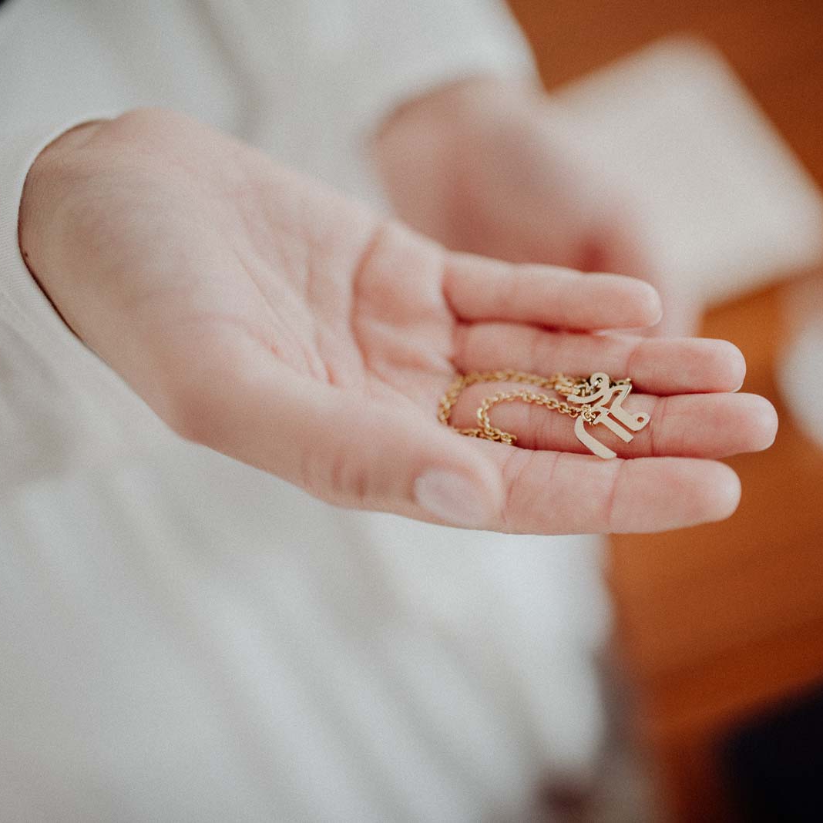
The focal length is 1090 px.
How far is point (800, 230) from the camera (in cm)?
44.0
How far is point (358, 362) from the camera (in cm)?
28.0
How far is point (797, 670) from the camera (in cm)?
34.9
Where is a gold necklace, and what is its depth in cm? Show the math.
Position in the image: (573, 405)
Opposite edges: (442, 398), (650, 415)
Size in pixels = sqrt((650 - 442)^2 + (415 - 398)^2) = 209 px
Actual size: about 5.1 cm
Distance = focal length * actual size / size in pixels = 1090 * 5.1 / 209 = 26.6 cm
